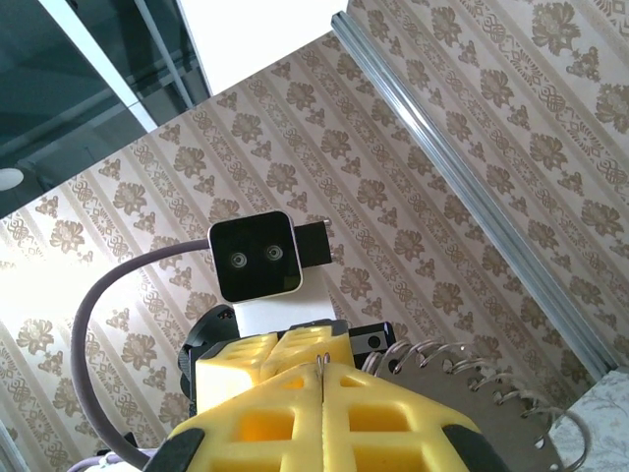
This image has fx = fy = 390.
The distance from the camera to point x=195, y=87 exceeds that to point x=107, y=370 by 2.383 m.
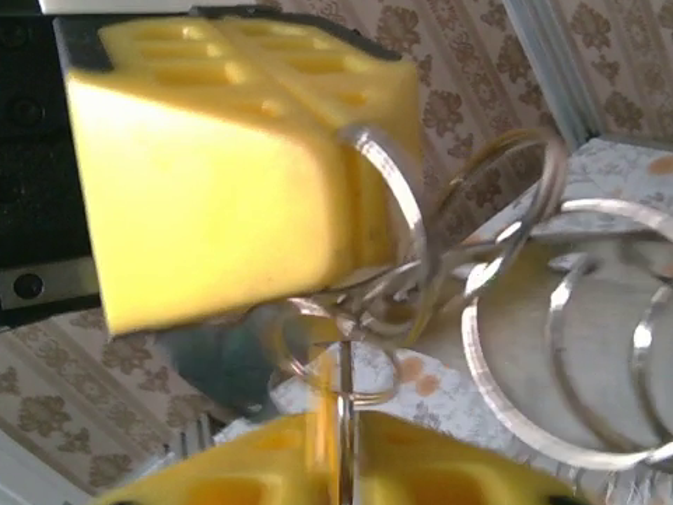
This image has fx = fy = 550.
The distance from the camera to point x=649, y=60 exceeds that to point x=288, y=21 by 0.567 m.
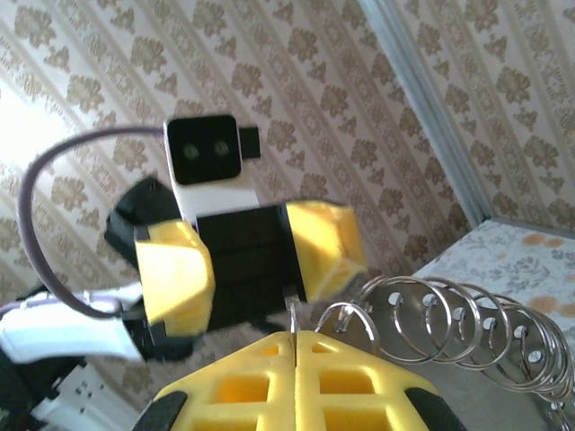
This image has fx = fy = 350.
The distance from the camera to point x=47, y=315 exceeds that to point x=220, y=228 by 0.146 m.
